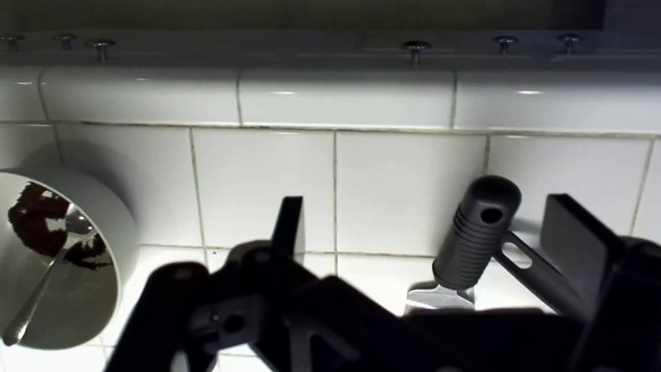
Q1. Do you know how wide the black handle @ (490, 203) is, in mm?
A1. 36mm

